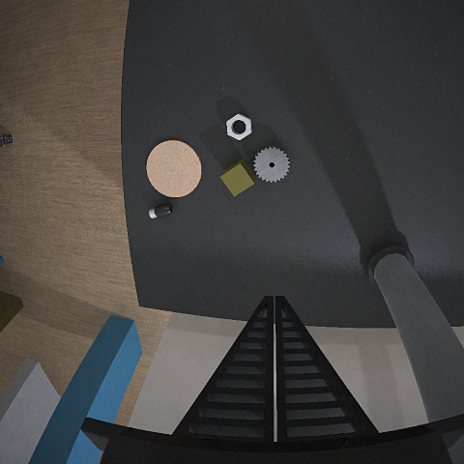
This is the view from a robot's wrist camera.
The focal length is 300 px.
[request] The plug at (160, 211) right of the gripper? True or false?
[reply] False.
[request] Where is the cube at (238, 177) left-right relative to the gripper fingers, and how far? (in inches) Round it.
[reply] 2 in to the left.
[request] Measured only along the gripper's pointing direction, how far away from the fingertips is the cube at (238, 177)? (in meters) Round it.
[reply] 0.27 m.
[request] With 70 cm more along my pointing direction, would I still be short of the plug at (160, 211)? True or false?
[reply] False.
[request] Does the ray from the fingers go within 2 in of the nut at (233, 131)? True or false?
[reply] False.
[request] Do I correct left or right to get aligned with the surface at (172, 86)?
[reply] Left.
